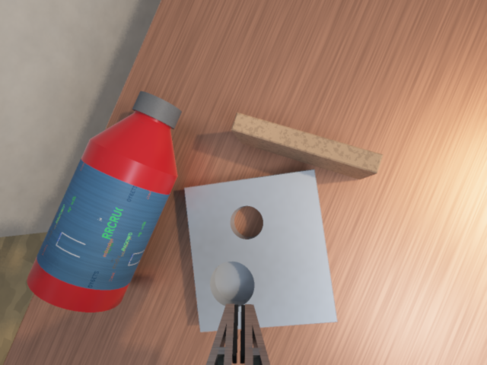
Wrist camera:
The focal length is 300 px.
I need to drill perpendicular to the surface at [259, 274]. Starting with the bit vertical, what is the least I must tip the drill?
0 degrees
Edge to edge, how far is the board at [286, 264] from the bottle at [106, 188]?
0.7 cm
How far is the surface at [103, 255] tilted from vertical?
50 degrees
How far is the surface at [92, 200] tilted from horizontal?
4 degrees
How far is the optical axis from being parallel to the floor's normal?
10 degrees
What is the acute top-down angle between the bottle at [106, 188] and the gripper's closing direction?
67 degrees
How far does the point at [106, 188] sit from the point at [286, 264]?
12.2 cm
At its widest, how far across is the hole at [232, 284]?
3.1 cm
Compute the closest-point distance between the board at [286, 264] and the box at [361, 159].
0.4 cm
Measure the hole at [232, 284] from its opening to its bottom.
1.4 cm
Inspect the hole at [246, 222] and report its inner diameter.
2.3 cm
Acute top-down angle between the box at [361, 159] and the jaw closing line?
17 degrees
